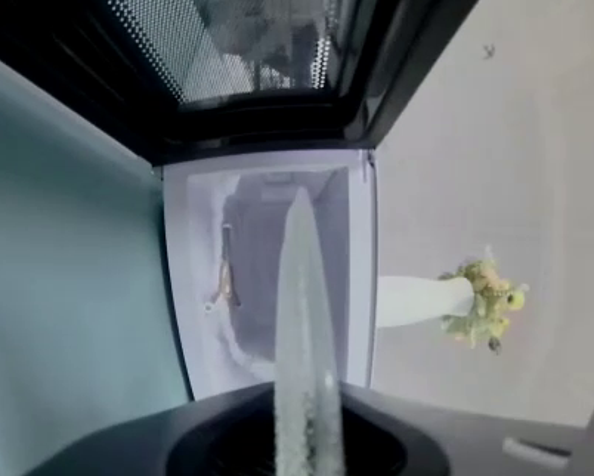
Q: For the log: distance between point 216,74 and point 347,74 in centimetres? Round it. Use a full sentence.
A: A straight line from point 216,74 to point 347,74 would be 9 centimetres long.
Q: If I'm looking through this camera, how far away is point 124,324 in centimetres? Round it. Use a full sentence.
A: Looking through the camera, point 124,324 is about 16 centimetres away.
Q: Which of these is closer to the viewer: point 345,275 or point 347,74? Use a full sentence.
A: Comparing point 345,275 with point 347,74, the nearer to the camera is point 347,74.
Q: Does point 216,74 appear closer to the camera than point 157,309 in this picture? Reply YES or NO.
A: YES
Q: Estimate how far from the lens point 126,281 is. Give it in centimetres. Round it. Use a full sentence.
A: The distance from the camera to point 126,281 comes out to 18 centimetres.
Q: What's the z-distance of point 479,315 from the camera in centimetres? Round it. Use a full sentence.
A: The camera depth at point 479,315 is 33 centimetres.
